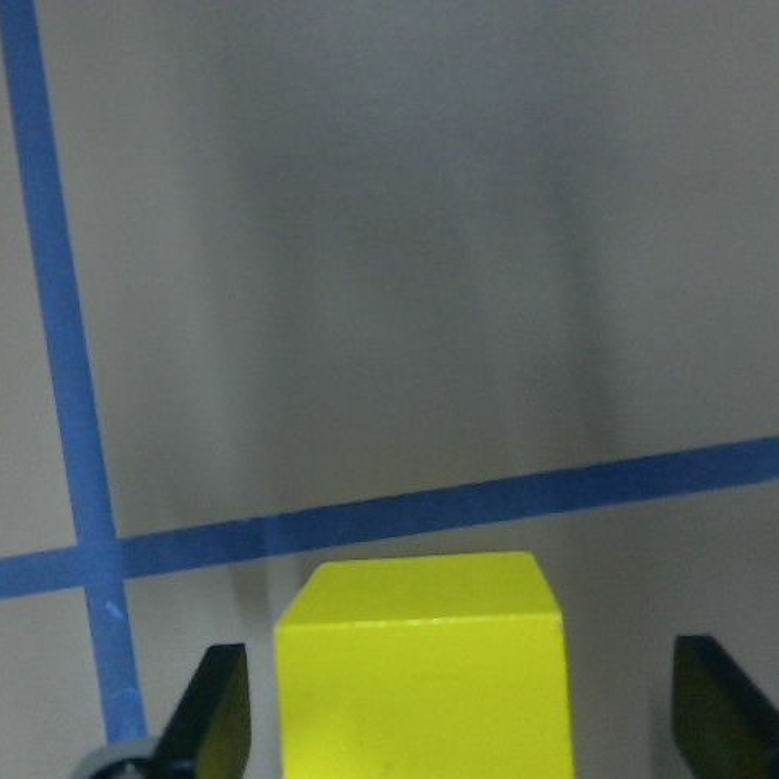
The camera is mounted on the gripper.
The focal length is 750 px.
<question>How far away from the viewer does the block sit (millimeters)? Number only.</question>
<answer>127</answer>
